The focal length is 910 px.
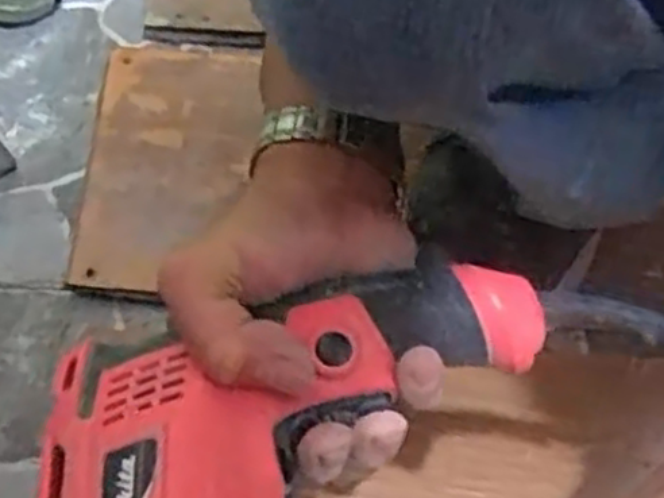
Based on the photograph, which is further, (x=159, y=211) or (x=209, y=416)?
(x=159, y=211)

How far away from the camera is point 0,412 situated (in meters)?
0.483

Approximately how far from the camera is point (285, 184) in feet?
1.147

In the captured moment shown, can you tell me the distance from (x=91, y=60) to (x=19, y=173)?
0.105 meters

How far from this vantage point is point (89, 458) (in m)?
0.305

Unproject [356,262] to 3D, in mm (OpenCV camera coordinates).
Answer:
(9, 5, 355)

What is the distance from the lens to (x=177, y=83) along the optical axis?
60.6 cm

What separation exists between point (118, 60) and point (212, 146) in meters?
0.102

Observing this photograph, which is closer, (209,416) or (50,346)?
(209,416)

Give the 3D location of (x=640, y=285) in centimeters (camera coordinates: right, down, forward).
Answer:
(18.0, 2.0, 56.6)

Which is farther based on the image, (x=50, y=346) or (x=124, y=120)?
(x=124, y=120)

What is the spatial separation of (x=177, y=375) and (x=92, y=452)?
0.039 metres

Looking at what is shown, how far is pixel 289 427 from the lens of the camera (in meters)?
0.326

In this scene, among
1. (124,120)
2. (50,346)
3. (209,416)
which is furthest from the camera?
(124,120)

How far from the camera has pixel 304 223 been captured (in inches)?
13.40

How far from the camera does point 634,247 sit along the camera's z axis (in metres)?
0.571

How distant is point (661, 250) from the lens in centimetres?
57.5

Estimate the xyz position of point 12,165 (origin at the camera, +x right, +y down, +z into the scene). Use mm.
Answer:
(-205, -53, 561)

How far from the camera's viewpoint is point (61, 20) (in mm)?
631

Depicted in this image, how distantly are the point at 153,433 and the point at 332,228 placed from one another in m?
0.101

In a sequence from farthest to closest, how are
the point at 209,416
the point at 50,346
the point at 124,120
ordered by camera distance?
the point at 124,120, the point at 50,346, the point at 209,416

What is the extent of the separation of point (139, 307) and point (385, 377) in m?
0.238

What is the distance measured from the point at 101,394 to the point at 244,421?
0.168 ft
